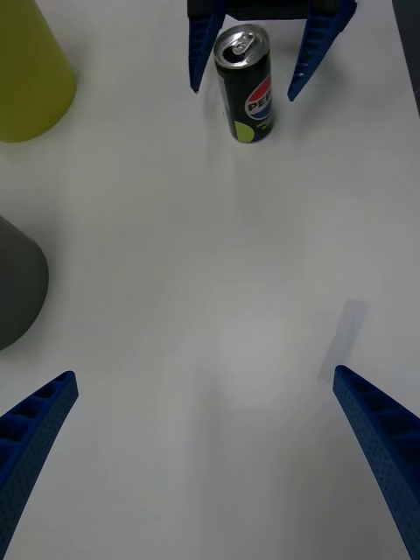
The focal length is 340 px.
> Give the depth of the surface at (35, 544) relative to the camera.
It's roughly 31.6 centimeters from the lens.
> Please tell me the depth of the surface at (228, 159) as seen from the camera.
Roughly 40.8 centimeters from the viewpoint.
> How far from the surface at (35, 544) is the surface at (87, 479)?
Looks like 7.0 centimeters.
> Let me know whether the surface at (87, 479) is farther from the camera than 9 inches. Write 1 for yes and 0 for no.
1
